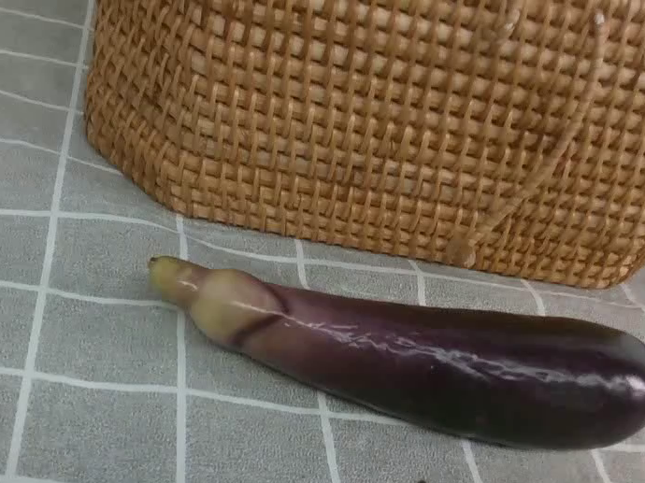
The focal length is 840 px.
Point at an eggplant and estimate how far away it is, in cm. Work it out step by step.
Position in the image: (434, 364)
Edge pixels: (391, 416), (408, 305)
Size in the image = sqrt((408 - 391)^2 + (416 - 305)^2) = 112 px
True size ≈ 3.7 cm
Depth = focal length * true size / size in the image = 840 * 3.7 / 112 = 27.8 cm
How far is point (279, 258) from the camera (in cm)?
32.5
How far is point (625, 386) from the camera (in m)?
0.261
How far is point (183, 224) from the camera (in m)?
0.338
